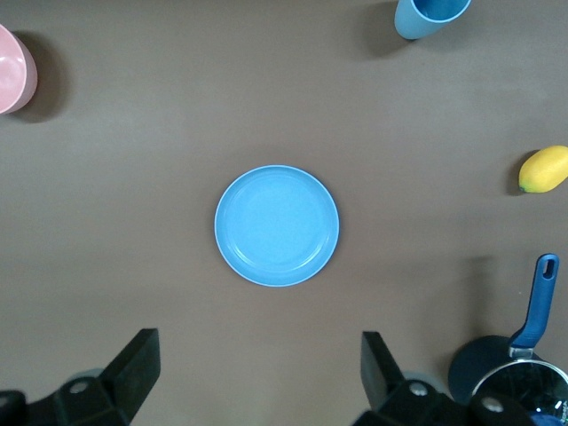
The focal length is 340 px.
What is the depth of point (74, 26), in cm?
51.9
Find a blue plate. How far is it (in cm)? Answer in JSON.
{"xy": [276, 226], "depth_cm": 56.0}
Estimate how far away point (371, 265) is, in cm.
57.9
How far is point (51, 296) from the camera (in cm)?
59.1
